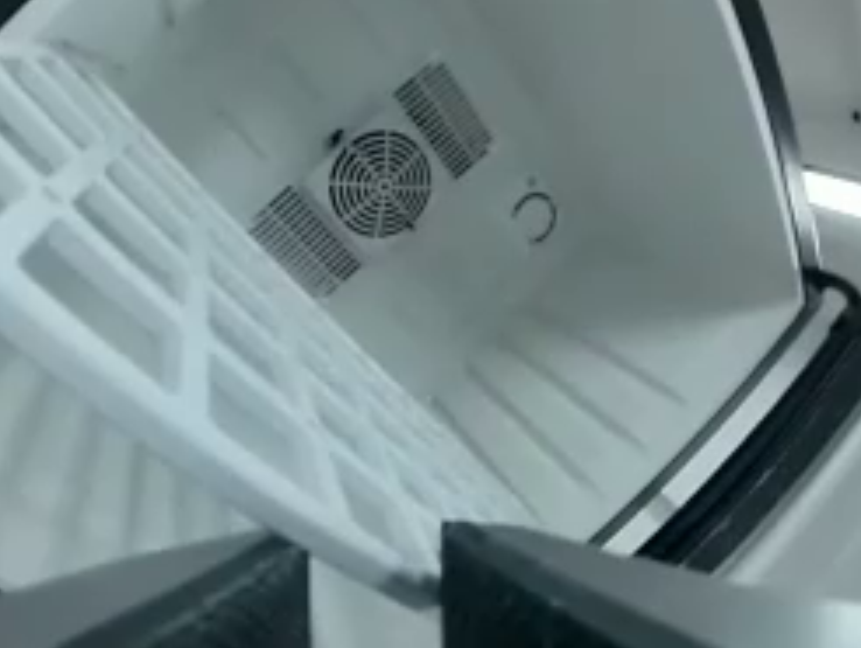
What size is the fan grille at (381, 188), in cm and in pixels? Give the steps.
True span: about 8.1 cm
Edge pixels: (381, 131), (381, 239)
Span in pixels = 239 - 131 = 108 px
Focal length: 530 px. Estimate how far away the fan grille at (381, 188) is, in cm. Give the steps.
Depth = focal length * true span / span in pixels = 530 * 8.1 / 108 = 39.8 cm
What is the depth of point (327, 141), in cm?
36.6
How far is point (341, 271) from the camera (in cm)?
40.1
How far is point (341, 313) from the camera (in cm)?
41.2
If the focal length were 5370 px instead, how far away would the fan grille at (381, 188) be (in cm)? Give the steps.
Depth = focal length * true span / span in pixels = 5370 * 8.1 / 108 = 402.8 cm
